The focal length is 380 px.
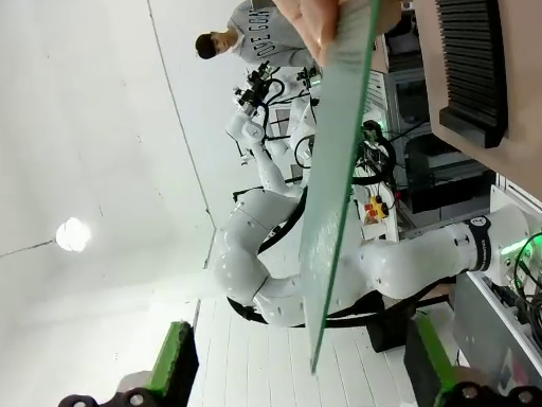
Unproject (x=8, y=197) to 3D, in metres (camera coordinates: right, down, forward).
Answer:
(-4.019, -0.131, 4.887)

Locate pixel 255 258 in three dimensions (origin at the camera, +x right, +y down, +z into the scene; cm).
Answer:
(-3.4, 12.1, 84.1)

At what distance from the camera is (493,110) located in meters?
0.535

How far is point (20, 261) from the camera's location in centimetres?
494.7

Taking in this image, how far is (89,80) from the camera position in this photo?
455.3 centimetres

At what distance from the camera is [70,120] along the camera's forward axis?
15.455ft

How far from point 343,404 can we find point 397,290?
7.692ft

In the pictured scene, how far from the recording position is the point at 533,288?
0.723m

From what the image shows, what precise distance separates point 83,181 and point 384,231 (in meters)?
4.529

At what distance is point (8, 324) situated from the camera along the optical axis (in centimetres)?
429.7

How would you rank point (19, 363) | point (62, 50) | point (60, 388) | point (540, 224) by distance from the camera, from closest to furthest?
point (540, 224) < point (60, 388) < point (19, 363) < point (62, 50)

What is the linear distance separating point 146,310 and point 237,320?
121.2 centimetres

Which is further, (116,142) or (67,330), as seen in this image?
(116,142)

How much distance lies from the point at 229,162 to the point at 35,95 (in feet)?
9.792

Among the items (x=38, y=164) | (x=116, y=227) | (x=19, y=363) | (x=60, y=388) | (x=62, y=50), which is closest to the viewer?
(x=60, y=388)

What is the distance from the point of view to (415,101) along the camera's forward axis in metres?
1.731

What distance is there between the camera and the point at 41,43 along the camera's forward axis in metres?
4.196

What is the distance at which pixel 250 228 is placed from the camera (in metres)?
0.859

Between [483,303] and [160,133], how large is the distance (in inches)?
188.54

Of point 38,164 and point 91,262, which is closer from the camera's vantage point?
point 38,164

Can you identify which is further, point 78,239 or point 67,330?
point 67,330

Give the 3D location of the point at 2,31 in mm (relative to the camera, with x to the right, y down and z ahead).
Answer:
(-3739, -2416, 3971)

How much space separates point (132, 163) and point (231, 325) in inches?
108.74
